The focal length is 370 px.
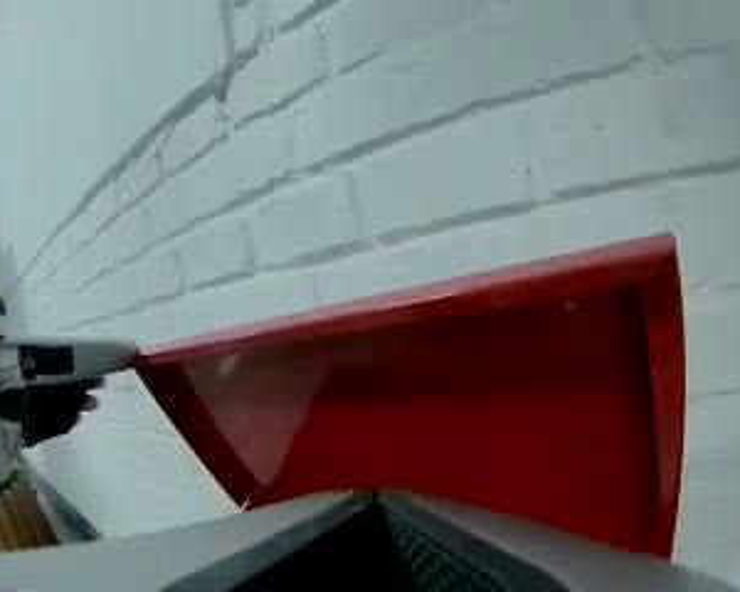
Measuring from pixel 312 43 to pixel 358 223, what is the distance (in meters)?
0.15

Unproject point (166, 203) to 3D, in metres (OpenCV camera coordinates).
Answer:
(-0.226, -0.104, 0.381)

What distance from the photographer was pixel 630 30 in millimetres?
155

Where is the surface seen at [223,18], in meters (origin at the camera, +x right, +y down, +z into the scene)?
(-0.135, -0.257, 0.289)

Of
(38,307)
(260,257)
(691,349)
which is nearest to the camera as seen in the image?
(691,349)

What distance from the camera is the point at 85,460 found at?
0.84m

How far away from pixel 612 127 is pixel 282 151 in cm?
23.3

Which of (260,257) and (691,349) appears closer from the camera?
(691,349)

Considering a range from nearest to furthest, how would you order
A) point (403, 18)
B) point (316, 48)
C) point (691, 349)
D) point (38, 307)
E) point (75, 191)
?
point (691, 349)
point (403, 18)
point (316, 48)
point (75, 191)
point (38, 307)

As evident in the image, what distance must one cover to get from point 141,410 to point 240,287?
0.36 m

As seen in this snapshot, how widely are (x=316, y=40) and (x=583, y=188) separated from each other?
8.56 inches

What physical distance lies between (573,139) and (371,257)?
15.0 centimetres

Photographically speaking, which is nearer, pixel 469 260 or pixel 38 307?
pixel 469 260

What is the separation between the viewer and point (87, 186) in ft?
1.58

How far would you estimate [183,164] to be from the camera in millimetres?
355

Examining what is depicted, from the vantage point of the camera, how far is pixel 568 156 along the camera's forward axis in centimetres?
18.7

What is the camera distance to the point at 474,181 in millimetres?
217

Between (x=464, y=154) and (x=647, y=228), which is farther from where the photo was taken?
(x=464, y=154)

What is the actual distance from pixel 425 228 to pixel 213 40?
0.27m

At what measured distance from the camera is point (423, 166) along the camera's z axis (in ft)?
0.76

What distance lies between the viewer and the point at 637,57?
157 mm

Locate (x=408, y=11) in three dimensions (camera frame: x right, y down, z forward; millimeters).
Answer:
(25, -190, 215)

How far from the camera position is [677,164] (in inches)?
6.23
